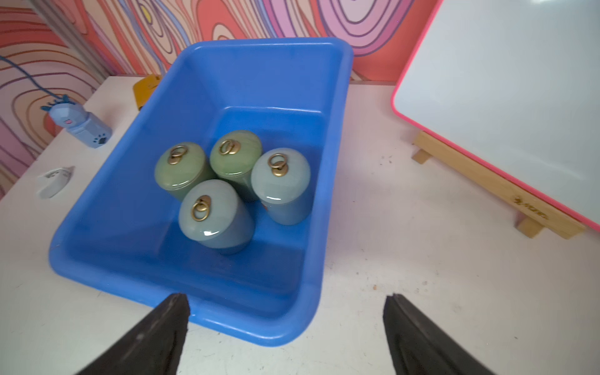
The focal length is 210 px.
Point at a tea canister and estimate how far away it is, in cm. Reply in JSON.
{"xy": [282, 168], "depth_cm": 26.9}
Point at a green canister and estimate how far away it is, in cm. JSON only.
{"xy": [236, 152], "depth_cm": 29.8}
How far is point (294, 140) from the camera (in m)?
0.415
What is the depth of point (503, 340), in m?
0.243
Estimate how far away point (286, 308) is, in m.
0.189
